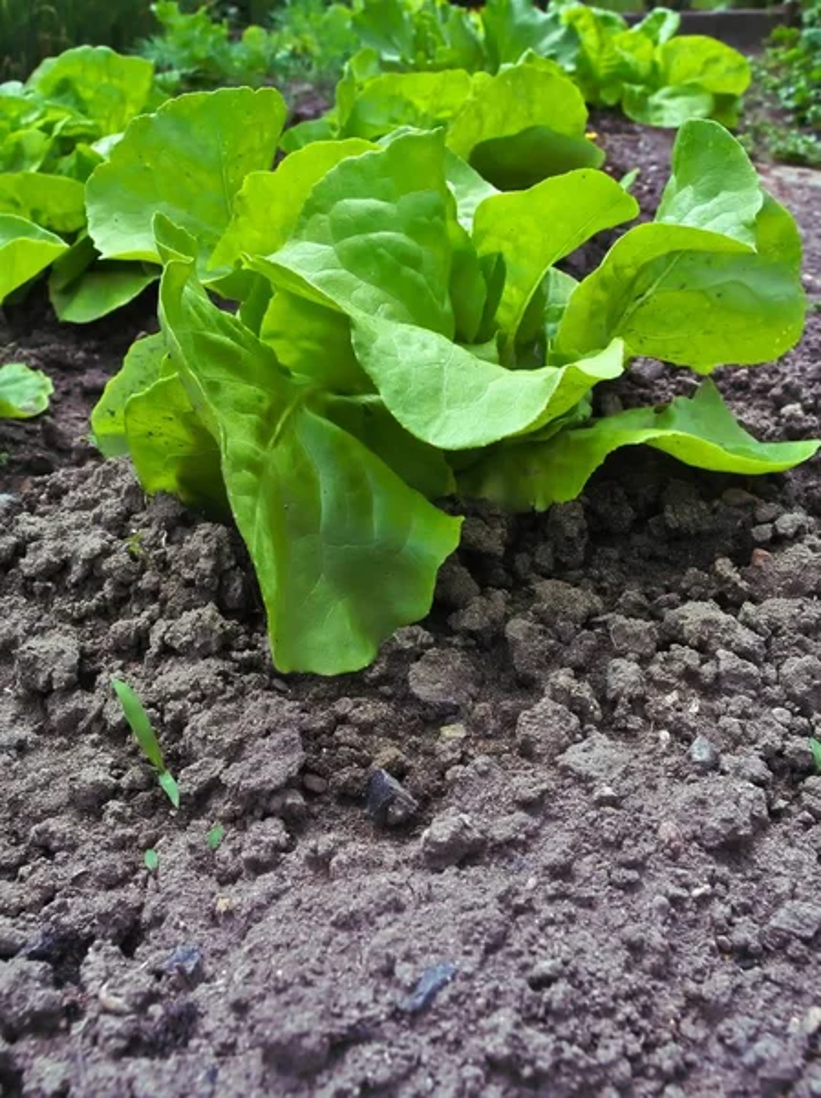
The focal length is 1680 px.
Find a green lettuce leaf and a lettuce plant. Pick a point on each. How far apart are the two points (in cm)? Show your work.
Green lettuce leaf: pixel (308, 498), depth ≈ 53.2 cm
Lettuce plant: pixel (425, 350), depth ≈ 50.9 cm
Offset across the image ≈ 5.7 cm
Depth offset = 53.2 − 50.9 = 2.3 cm
Distance = √(offset across the image² + depth offset²) = √(5.7² + 2.3²) = 6.1 cm
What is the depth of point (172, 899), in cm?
47.0
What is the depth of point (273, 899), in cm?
46.4
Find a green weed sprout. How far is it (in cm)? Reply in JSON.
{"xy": [147, 738], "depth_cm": 50.8}
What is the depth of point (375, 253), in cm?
53.7
